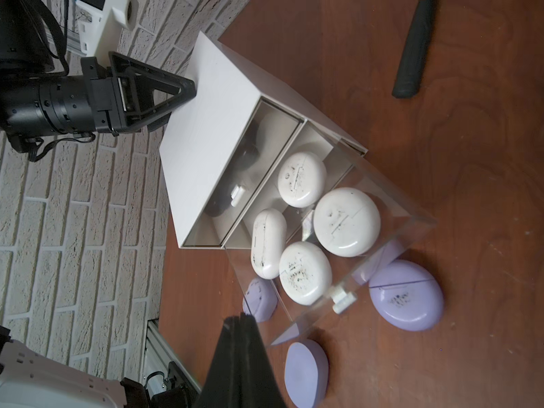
distance from the spot at column 116, row 124 to the spot at column 45, row 69 (centimeters)? Roughly is fine.

12 cm

distance from the top drawer seen at column 228, row 177 to the spot at column 275, row 133 (centimeters)? Roughly is fine.

5 cm

distance from the spot at column 23, row 298 to the spot at column 126, row 190 (centimeters)? Roughly is fine.

33 cm

